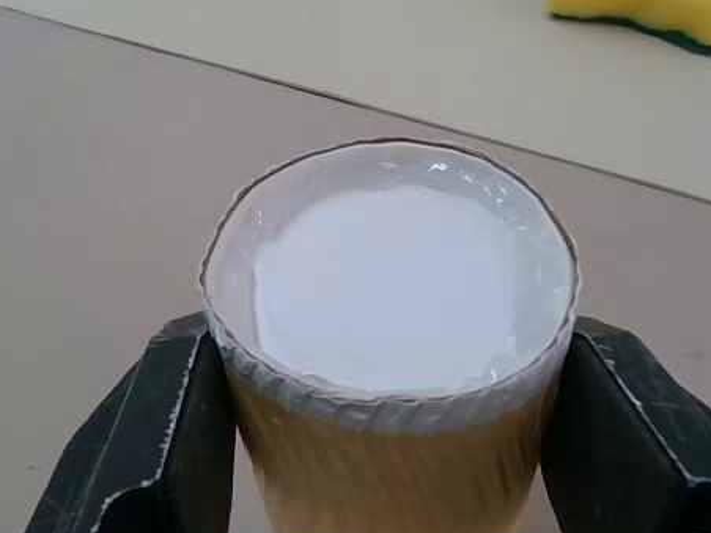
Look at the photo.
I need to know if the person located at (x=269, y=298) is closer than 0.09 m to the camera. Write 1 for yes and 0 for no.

Not in the image.

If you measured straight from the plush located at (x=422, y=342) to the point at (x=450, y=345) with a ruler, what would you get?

Can't see any plush.

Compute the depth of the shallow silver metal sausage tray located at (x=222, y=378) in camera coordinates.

Not found.

